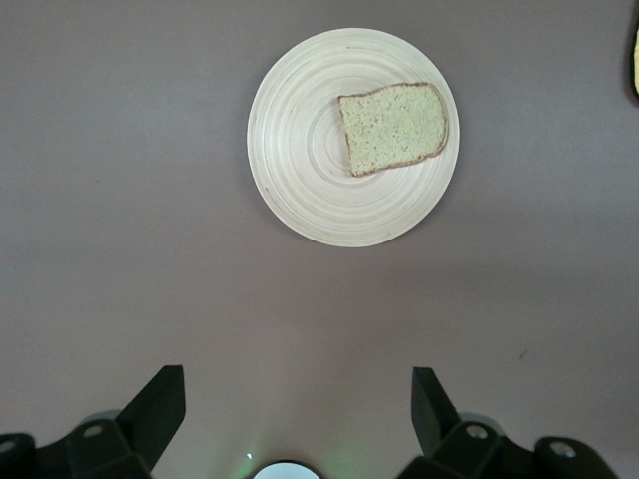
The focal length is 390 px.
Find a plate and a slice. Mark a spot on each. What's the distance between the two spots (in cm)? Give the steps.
Plate: at (296, 142), depth ≈ 57.9 cm
Slice: at (395, 124), depth ≈ 54.3 cm
Difference in the image plane ≈ 14.4 cm
Depth difference = 57.9 - 54.3 = 3.6 cm
Total distance = √(difference in the image plane² + depth difference²) = √(14.4² + 3.6²) = 14.8 cm
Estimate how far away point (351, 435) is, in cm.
69.3
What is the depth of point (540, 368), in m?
0.65
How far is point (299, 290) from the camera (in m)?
0.64
